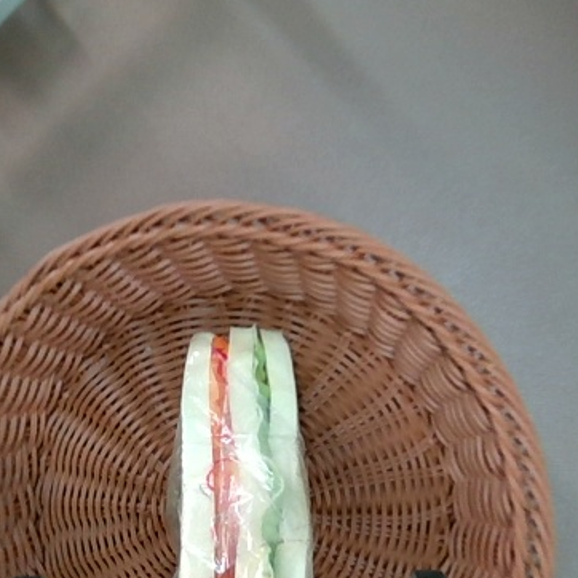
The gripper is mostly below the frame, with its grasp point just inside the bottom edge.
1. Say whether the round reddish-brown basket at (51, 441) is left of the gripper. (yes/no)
Yes
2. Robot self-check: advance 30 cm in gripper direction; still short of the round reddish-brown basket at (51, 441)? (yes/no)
No
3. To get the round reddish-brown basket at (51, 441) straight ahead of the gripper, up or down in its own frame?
Down
